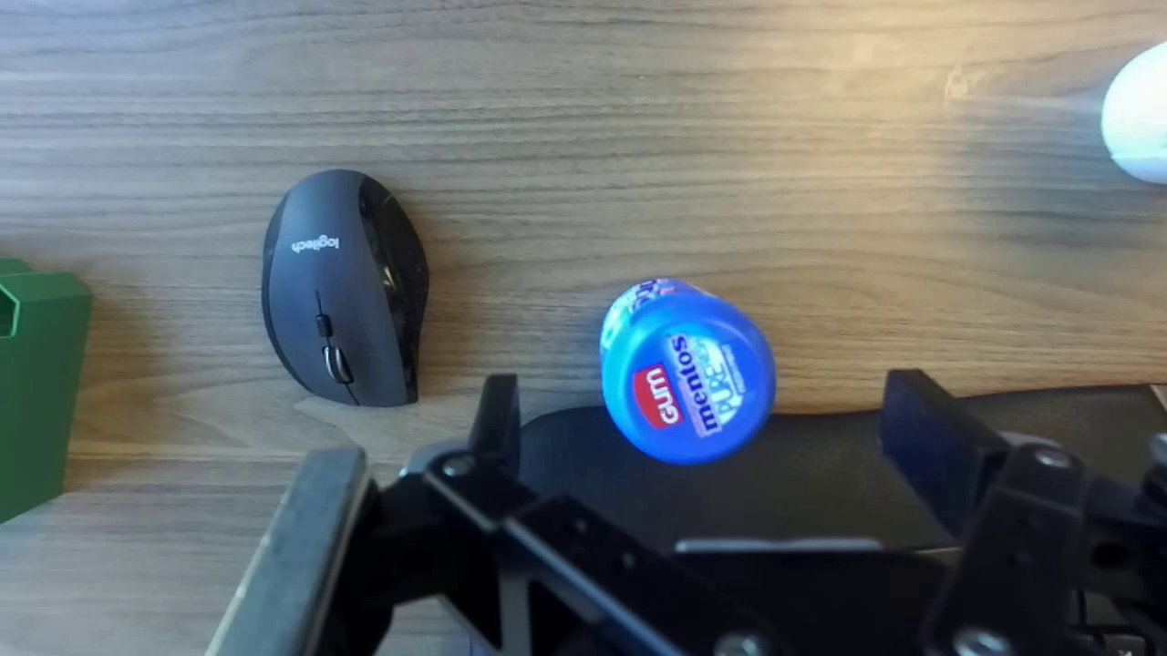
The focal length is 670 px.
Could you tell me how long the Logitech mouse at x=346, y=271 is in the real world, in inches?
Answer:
4.1 in
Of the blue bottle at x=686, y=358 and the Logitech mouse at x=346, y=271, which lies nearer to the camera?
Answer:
the blue bottle
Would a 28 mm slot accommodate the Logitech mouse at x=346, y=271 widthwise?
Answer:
no
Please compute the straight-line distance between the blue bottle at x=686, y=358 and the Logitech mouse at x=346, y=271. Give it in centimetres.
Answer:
15.0 cm
